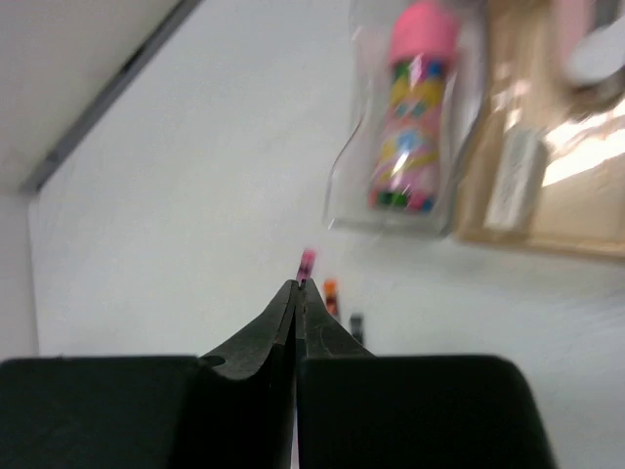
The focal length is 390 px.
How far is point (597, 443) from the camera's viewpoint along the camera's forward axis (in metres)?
0.201

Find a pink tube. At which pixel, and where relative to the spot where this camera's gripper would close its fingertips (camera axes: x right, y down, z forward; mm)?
(410, 147), offset (61, -72, 75)

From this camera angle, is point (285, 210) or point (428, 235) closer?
point (428, 235)

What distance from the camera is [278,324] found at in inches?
3.81

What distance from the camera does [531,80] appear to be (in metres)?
0.226

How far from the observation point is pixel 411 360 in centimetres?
3.4

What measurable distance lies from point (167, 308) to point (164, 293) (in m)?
0.017

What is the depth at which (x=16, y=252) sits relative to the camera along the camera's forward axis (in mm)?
687

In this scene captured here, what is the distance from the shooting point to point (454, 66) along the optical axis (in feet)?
0.763

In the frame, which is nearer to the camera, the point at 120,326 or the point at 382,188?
the point at 382,188

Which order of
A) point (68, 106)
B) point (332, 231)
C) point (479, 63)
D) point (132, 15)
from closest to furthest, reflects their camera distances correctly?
point (479, 63) < point (332, 231) < point (132, 15) < point (68, 106)

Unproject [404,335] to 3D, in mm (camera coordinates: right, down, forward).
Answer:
(63, 68, 267)

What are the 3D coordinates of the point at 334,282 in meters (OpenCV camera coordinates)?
(0.016, 0.036, 0.303)

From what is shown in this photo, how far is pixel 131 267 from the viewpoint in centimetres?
48.4

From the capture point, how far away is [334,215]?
1.010 feet

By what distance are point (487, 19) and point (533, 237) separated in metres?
0.141

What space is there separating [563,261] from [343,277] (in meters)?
0.146

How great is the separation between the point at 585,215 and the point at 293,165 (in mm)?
216
